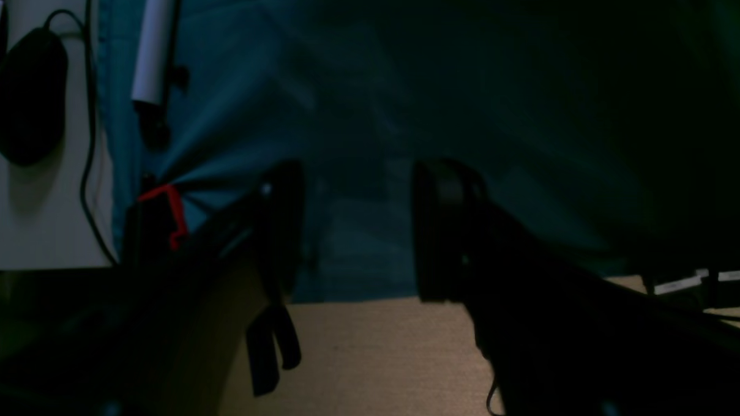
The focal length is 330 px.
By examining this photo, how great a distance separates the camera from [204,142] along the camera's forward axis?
0.231m

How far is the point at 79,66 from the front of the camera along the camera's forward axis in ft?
0.868

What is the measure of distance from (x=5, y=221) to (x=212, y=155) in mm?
211

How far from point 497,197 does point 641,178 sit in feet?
0.235

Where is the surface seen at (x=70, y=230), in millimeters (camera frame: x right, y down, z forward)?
(-233, 17, 255)

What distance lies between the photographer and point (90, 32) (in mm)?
265

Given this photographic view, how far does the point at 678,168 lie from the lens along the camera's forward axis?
0.168 m

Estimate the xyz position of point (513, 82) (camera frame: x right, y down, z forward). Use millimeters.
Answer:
(82, -71, 190)

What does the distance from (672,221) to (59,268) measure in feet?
1.341

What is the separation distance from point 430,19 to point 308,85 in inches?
3.36

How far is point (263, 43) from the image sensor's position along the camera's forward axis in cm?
22.7

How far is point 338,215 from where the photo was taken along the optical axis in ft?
0.686

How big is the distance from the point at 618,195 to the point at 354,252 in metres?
0.148

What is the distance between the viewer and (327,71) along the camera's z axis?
21.7 centimetres

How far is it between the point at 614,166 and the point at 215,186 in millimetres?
240

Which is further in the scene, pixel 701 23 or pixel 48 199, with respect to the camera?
pixel 48 199

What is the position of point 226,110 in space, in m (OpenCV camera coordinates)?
(-0.099, -0.067, 0.230)

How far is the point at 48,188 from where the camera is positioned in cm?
26.4

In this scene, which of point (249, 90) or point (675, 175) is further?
point (249, 90)

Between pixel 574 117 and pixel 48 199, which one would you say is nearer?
pixel 574 117

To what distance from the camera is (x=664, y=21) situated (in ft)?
0.570
